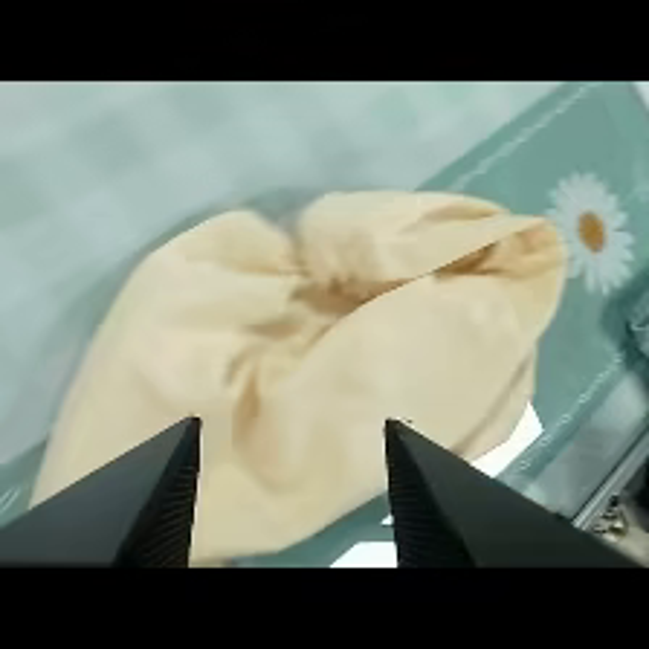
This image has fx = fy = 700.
| sensor-to-spot at (630, 372) distance (centimetres) | 68 |
| dist the spot at (630, 372) to the spot at (595, 520) (centimetres) | 15 |
| range the spot at (572, 146) to the spot at (152, 366) (centimetres) | 49 |
